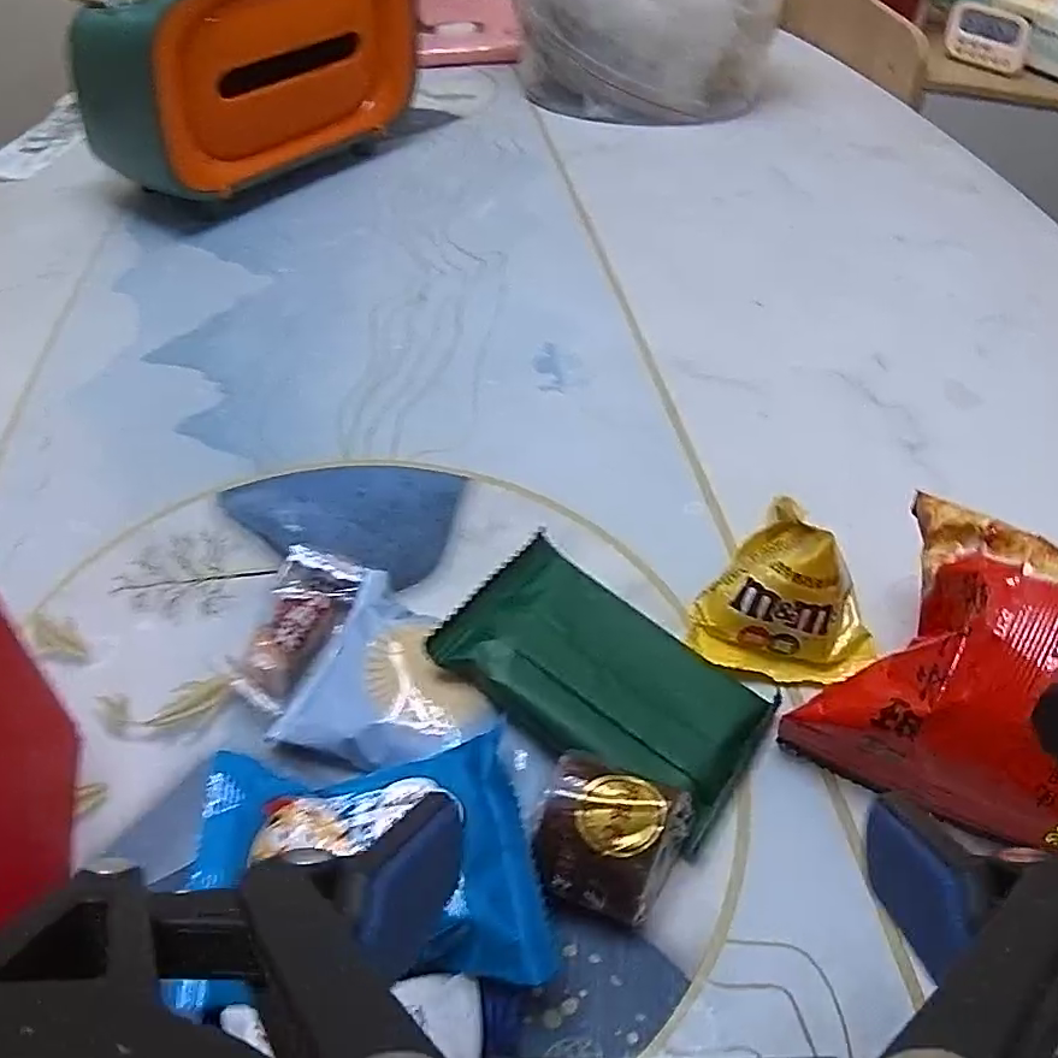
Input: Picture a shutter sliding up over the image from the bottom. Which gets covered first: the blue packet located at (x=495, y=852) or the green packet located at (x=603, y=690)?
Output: The blue packet.
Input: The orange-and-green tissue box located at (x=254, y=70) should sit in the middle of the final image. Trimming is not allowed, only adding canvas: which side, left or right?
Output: Left.
